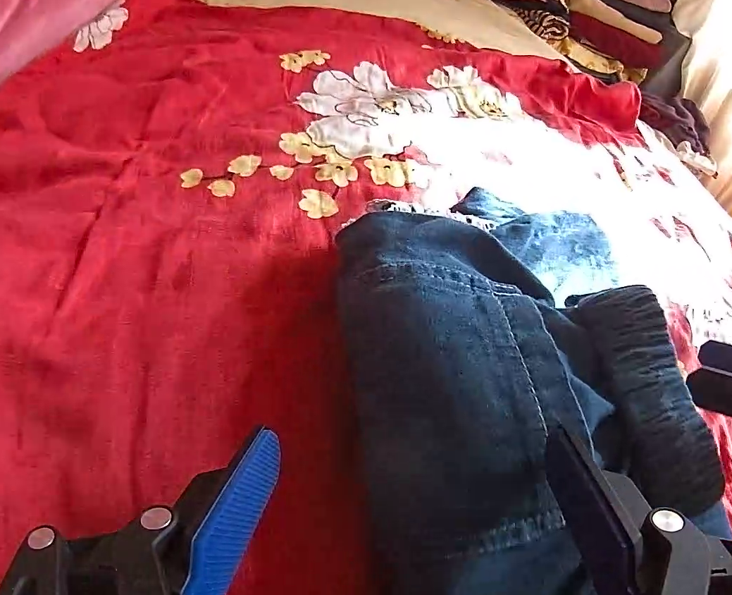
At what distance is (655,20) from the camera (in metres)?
1.35

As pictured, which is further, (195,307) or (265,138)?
(265,138)

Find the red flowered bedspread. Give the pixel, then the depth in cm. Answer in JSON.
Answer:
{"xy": [92, 298], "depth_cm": 16.8}

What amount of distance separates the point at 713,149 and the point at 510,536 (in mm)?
2034

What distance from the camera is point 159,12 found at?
16.76 inches

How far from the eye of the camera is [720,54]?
122.5 centimetres

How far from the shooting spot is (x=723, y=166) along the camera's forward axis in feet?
4.23

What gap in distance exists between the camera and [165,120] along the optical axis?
0.844 ft

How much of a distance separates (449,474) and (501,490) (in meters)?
0.02

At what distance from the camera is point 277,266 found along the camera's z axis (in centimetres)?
20.3

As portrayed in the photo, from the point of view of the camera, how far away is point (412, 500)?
11.9 centimetres

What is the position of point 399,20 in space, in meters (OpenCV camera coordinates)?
(0.035, -0.370, 0.493)

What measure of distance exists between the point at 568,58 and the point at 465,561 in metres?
1.89

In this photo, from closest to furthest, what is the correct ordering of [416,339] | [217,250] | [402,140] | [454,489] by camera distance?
[454,489], [416,339], [217,250], [402,140]

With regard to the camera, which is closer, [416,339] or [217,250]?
[416,339]

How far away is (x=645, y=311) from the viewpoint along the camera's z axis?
143 mm

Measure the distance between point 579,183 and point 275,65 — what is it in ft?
0.94

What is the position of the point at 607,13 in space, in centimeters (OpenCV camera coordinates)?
(97.8, -124.0, 134.1)
